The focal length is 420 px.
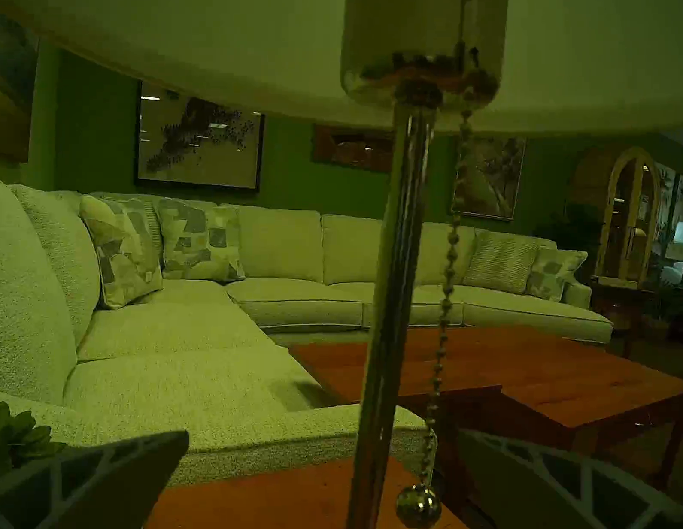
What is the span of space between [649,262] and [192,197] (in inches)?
194.51

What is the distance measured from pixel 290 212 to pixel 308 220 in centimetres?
12.3

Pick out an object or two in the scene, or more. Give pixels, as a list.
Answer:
- string (445, 312)

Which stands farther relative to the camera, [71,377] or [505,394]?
[505,394]

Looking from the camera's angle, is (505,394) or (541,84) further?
(505,394)

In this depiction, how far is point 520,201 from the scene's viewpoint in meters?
3.770

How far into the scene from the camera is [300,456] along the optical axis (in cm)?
48.2

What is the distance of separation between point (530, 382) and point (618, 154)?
135.91 inches

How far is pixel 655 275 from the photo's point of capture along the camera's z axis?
465.5 cm

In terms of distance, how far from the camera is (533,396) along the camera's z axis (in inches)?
46.65

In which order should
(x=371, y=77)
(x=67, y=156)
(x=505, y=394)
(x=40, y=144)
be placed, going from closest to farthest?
1. (x=371, y=77)
2. (x=505, y=394)
3. (x=40, y=144)
4. (x=67, y=156)

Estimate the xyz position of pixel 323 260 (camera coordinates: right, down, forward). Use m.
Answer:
(-0.106, -0.036, 2.692)

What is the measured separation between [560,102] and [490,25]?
0.087 metres

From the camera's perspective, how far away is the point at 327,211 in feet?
9.820

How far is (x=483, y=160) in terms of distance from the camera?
11.538ft

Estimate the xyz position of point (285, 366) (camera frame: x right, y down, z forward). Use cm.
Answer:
(-13.7, 25.3, 102.5)

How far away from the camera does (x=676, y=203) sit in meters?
4.776

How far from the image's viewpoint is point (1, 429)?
0.697 feet
